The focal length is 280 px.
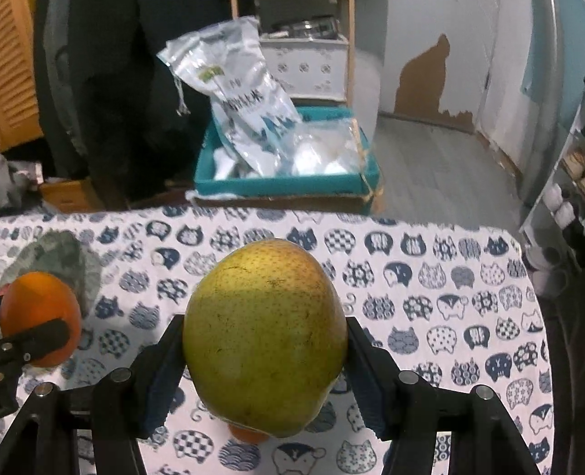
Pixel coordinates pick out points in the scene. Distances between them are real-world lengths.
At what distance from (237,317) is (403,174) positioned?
1195 mm

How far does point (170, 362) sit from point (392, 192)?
3.534 feet

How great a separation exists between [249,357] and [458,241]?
15.23 inches

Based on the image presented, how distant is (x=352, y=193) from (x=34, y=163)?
3.810ft

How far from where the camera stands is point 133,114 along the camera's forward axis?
0.531 meters

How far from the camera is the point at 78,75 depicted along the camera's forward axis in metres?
0.378

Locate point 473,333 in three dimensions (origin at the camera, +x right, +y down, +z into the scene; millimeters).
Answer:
(233, 116, 286)

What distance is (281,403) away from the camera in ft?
0.244

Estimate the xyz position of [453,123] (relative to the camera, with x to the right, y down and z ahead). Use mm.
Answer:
(1029, -723, 1455)

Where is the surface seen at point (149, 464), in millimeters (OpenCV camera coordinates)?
(-134, 223, 179)

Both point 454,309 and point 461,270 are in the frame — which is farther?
point 461,270

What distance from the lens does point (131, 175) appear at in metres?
0.612

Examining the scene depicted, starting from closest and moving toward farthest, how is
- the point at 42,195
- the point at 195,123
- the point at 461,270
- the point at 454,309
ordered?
1. the point at 454,309
2. the point at 461,270
3. the point at 195,123
4. the point at 42,195

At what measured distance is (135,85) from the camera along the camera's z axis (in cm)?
48.3

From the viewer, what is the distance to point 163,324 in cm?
29.0

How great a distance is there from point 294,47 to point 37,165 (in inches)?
40.65

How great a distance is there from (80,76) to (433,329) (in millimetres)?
751

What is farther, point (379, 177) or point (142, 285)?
point (379, 177)

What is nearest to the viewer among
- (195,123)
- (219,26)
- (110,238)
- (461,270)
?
(461,270)

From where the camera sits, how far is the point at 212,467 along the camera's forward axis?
19.0 cm

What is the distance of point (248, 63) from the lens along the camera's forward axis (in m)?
0.513

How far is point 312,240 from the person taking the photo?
369 millimetres

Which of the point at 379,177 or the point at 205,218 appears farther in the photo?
the point at 379,177
